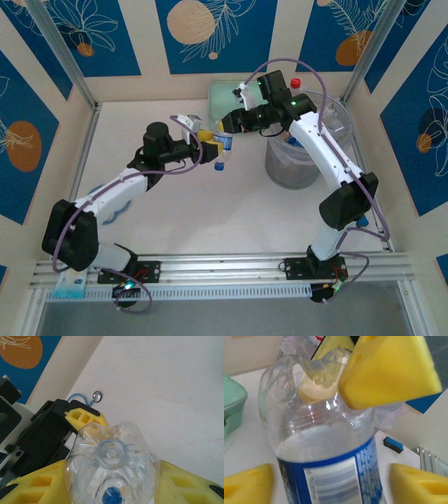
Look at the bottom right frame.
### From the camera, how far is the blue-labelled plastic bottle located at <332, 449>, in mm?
It's about 77mm away.

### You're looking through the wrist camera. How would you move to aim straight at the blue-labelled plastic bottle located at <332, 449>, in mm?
Correction is 0mm right and 22mm up.

